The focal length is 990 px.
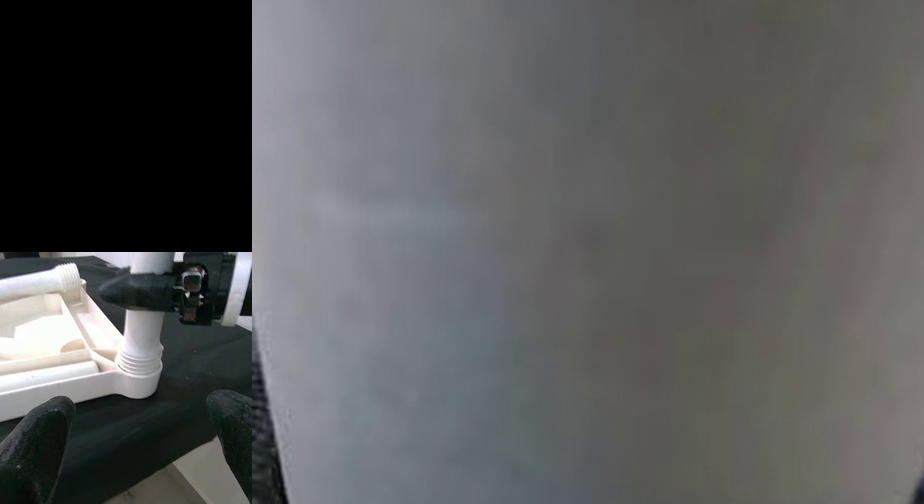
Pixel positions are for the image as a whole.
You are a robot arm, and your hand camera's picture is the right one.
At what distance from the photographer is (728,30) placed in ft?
0.146

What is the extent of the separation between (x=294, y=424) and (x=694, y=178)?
27mm

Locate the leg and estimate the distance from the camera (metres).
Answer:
(594, 164), 0.048 metres

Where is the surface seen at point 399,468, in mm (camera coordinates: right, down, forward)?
(-11, 12, 56)

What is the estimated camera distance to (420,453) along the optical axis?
5.6 centimetres

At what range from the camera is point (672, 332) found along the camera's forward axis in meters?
0.054

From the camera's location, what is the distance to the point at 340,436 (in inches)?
2.20

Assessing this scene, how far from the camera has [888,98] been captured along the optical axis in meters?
0.048

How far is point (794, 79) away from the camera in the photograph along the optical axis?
4.6cm

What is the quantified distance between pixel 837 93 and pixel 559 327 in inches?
0.73

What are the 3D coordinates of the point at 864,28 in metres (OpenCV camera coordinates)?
(0.012, -0.010, 0.045)

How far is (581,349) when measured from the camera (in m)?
0.054

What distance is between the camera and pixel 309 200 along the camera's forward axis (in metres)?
0.052

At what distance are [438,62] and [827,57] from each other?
0.018m

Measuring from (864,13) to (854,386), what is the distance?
2.3 cm
